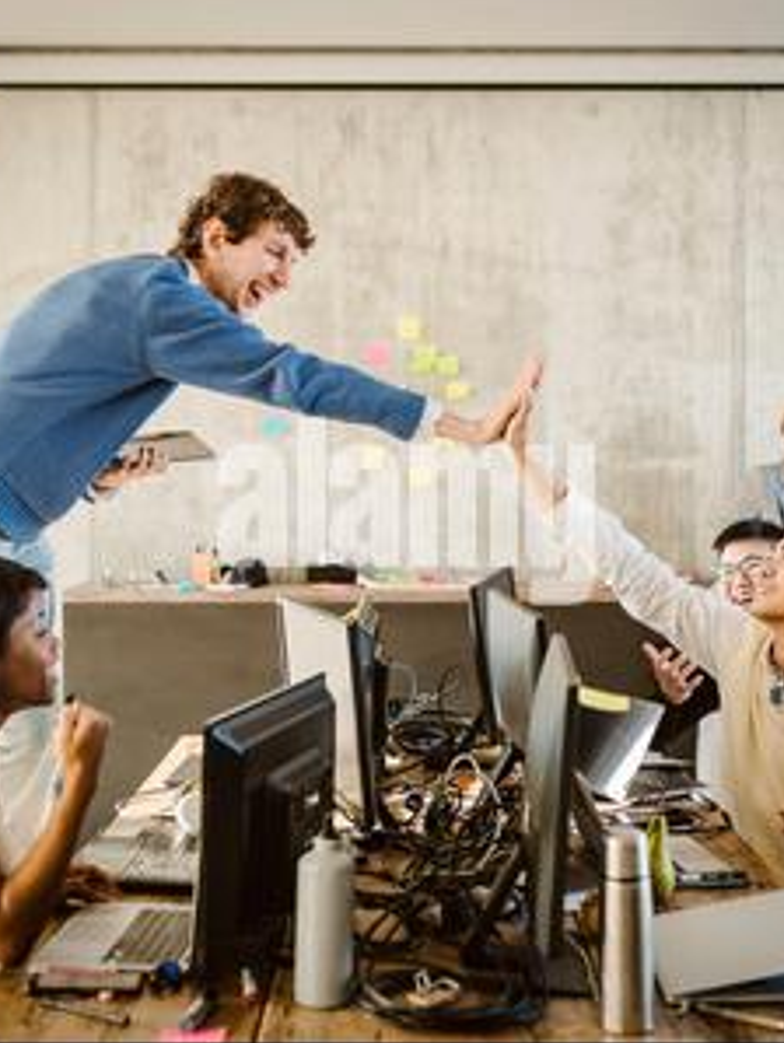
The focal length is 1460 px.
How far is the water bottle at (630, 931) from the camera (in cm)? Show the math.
Opposite edges: (628, 826), (626, 1037)
Actual size parallel to the image plane ≈ 23.5 cm
Size in the image = sqrt((628 - 626)^2 + (1037 - 826)^2) = 211 px
Depth = focal length * actual size / size in the image = 1460 * 23.5 / 211 = 162.6 cm
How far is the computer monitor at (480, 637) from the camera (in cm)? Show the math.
Opposite edges: (493, 571), (492, 734)
Actual size parallel to the image plane ≈ 34.1 cm
Size in the image = sqrt((493 - 492)^2 + (734 - 571)^2) = 163 px
Depth = focal length * actual size / size in the image = 1460 * 34.1 / 163 = 305.4 cm
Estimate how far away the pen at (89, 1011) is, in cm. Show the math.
Opposite edges: (37, 998), (130, 1021)
Actual size parallel to the image plane ≈ 11.2 cm
Size in the image = sqrt((130 - 37)^2 + (1021 - 998)^2) = 96 px
Depth = focal length * actual size / size in the image = 1460 * 11.2 / 96 = 170.3 cm
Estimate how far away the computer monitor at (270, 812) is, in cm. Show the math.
Opposite edges: (272, 690), (257, 972)
Actual size parallel to the image plane ≈ 35.0 cm
Size in the image = sqrt((272 - 257)^2 + (972 - 690)^2) = 282 px
Depth = focal length * actual size / size in the image = 1460 * 35.0 / 282 = 181.2 cm
